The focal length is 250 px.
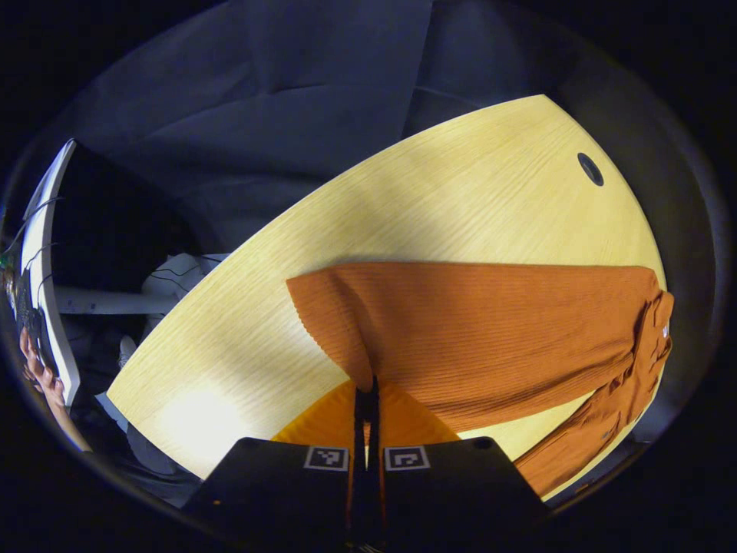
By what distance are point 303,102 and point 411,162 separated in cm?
34.5

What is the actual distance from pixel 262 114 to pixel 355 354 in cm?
44.8

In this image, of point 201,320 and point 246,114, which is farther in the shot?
point 246,114

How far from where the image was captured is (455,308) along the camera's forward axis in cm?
13.1

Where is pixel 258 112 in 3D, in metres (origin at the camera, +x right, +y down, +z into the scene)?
(-0.189, -0.320, 0.300)

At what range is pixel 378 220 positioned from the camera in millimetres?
126

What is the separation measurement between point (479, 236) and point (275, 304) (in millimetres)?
124

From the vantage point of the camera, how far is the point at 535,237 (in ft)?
0.46

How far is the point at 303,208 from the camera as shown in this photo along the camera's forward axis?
0.12 m

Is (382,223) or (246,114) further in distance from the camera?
(246,114)

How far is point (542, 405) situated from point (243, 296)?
0.758 feet

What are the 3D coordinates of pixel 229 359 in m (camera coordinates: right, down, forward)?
(-0.081, 0.054, 0.119)

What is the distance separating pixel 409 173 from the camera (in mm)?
128

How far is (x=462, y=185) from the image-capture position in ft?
0.44

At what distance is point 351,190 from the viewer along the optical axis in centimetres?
12.2

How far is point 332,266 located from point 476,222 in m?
0.09

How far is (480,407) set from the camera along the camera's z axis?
0.13 m

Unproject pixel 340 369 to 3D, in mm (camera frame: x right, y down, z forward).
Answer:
(-16, 59, 127)

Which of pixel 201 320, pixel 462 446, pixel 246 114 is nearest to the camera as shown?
pixel 462 446

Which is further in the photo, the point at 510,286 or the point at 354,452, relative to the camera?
the point at 510,286

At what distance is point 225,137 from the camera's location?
0.34m

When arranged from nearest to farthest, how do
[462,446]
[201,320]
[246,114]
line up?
[462,446]
[201,320]
[246,114]

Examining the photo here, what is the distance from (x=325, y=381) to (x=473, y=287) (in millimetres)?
105
